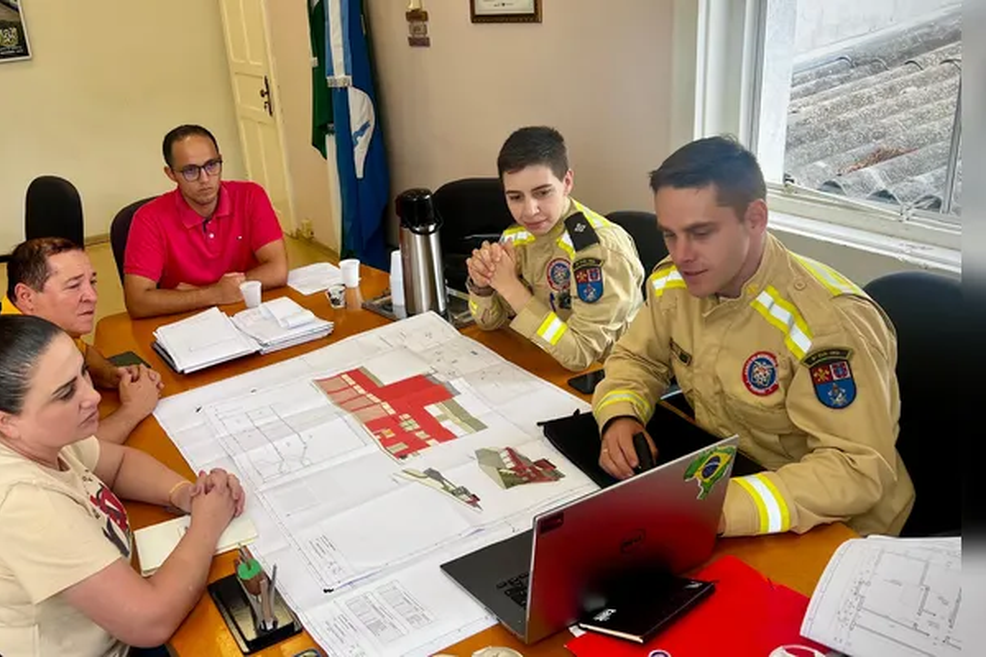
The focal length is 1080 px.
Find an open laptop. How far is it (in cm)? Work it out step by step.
Position in the image: (602, 541)
Edges: (480, 603), (733, 465)
Span in pixels = sqrt((733 - 480)^2 + (603 - 465)^2) = 288 px
Actual span: about 40.9 cm
Distance from the camera = focal length * actual span / span in pixels = 1080 * 40.9 / 288 = 153.4 cm
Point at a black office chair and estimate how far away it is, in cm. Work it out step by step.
Position in the image: (927, 390)
Edges: (917, 271), (937, 531)
Span in pixels = sqrt((937 - 917)^2 + (531 - 271)^2) = 261 px
Actual span: about 46.1 cm
Distance from the camera = focal length * actual span / span in pixels = 1080 * 46.1 / 261 = 190.8 cm
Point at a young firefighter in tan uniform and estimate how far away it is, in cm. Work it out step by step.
Position in the image: (761, 358)
Edges: (659, 168), (860, 532)
Span in pixels = sqrt((860 - 659)^2 + (532 - 168)^2) = 416 px
Actual span: about 71.9 cm
Distance from the camera = focal length * actual span / span in pixels = 1080 * 71.9 / 416 = 186.7 cm
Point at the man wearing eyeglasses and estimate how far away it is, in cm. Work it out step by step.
Position in the image: (201, 235)
Edges: (175, 312), (217, 143)
Span in pixels = sqrt((217 - 175)^2 + (312 - 143)^2) = 174 px
Actual span: about 52.2 cm
Distance from the camera = focal length * actual span / span in pixels = 1080 * 52.2 / 174 = 324.0 cm
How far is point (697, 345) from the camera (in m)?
2.014
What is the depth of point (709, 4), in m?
2.802
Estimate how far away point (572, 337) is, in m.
2.308
